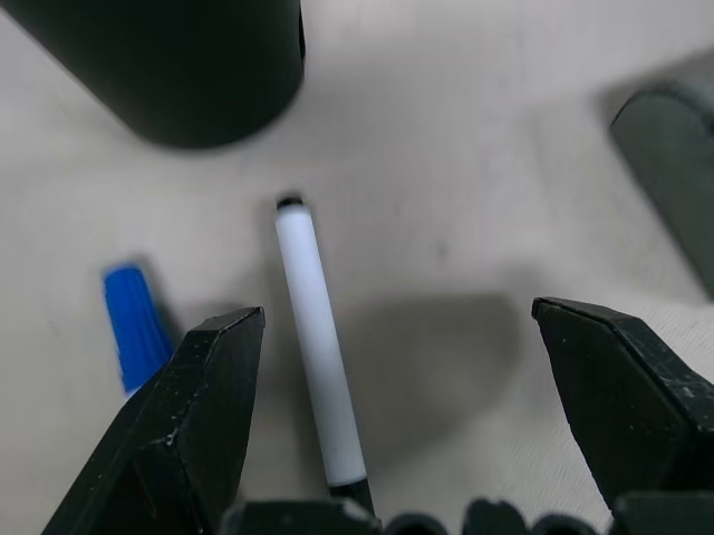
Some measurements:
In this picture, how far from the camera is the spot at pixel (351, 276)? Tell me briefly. In camera coordinates, the spot at pixel (351, 276) has a depth of 11.4 cm.
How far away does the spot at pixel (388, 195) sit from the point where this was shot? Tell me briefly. The camera sees the spot at pixel (388, 195) at a depth of 12.1 cm.
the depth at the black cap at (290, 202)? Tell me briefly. The range from the camera to the black cap at (290, 202) is 11.7 cm.
